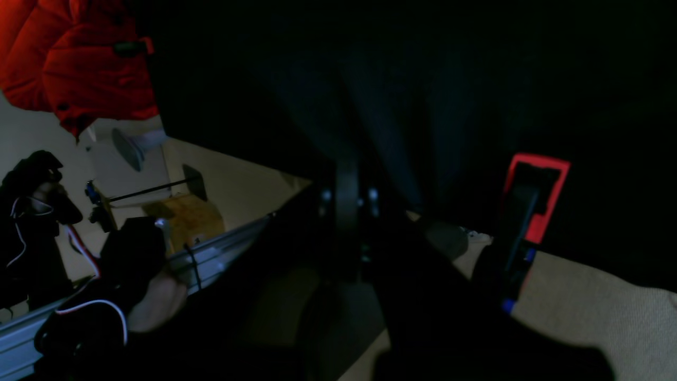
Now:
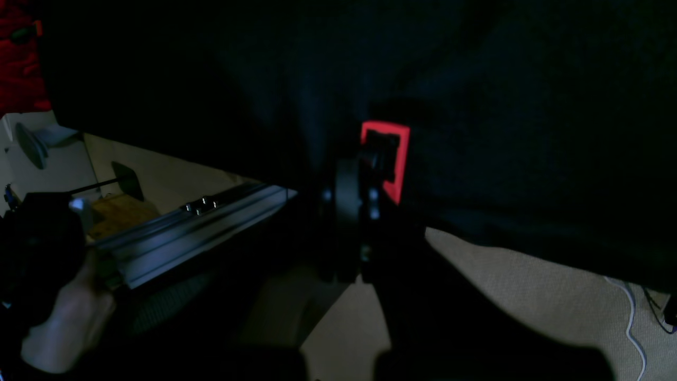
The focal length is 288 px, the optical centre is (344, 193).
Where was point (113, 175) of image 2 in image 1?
[183, 177]
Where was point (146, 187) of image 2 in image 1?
[210, 188]
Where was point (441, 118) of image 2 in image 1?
[609, 157]
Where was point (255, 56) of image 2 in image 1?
[389, 86]
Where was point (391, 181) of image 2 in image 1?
[542, 213]
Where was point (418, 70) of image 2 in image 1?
[587, 109]
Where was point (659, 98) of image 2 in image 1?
out of view
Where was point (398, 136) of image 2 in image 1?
[558, 171]
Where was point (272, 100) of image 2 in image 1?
[401, 127]
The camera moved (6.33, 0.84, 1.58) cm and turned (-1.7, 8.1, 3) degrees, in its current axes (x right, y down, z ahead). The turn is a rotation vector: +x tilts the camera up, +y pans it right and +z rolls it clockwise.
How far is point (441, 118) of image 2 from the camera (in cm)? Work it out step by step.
In image 1: (609, 157)
Lens distortion: small
With the camera's turn undone = (609, 157) rotated by (1.7, -8.1, -3) degrees = (541, 141)
Shift in x = 541 − 441 = 100 px
Pixels from centre = 541 − 344 = 197 px
Depth = (focal length × move right − pixels from centre × move ahead) / shift = (288 × 6.33 − 197 × 1.58) / 100 = (1823.04 − 311.26) / 100 = 1511.78 / 100 = 15.1 cm
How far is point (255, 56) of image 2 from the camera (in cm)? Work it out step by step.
In image 1: (389, 86)
Lens distortion: small
With the camera's turn undone = (389, 86) rotated by (1.7, -8.1, -3) degrees = (342, 76)
Shift in x = 342 − 255 = 87 px
Pixels from centre = 342 − 344 = -2 px
Depth = (focal length × move right − pixels from centre × move ahead) / shift = (288 × 6.33 − (-2) × 1.58) / 87 = (1823.04 − (-3.16)) / 87 = 1826.2 / 87 = 21.0 cm
